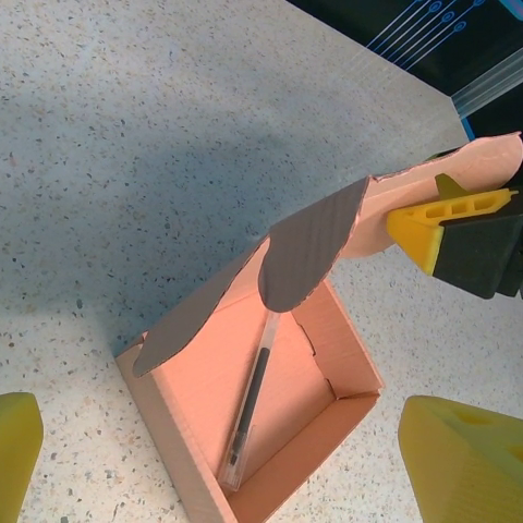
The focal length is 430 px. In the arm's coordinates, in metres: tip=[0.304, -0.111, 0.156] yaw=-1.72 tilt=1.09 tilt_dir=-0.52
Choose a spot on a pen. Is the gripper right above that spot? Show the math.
Pen: pixel (247, 409)
Going straight down, the gripper lands at: (43, 454)
Offset right in the picture ≈ 0.119 m
Offset up in the picture ≈ 0.033 m
Picture right, in the arm's axes = (cos(yaw), sin(yaw)) = (cos(-1.72), sin(-1.72)) = (-0.149, -0.989)
Picture up, in the arm's axes = (-sin(yaw), cos(yaw)) = (0.989, -0.149)
Move = offset right * picture right + offset up * picture up = 0.119 * (-0.149, -0.989) + 0.033 * (0.989, -0.149) = (0.015, -0.123) m
Target = tip + move = (0.304, -0.111) + (0.015, -0.123) = (0.319, -0.234) m
Distance to move = sqrt(0.015^2 + (-0.123)^2) = 0.124 m
Lined up (within 0.02 m)? 0.124 >= 0.02, so no
